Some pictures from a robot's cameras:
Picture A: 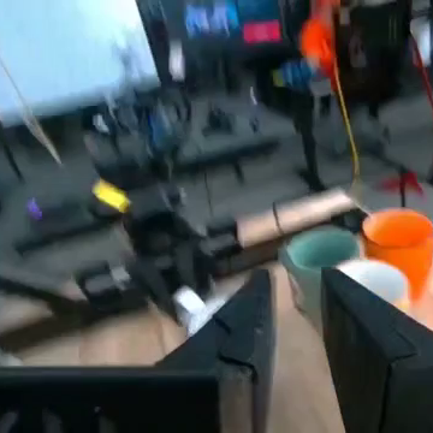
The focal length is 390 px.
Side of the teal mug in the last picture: right.
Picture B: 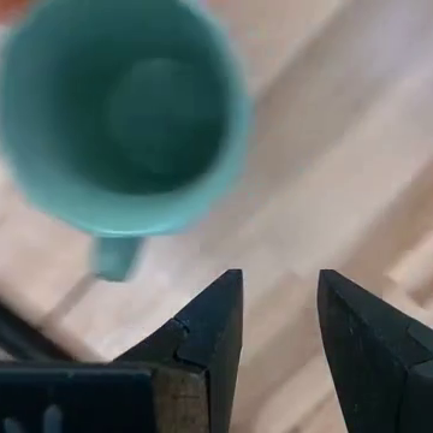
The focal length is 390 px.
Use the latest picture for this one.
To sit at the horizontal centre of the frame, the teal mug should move right.
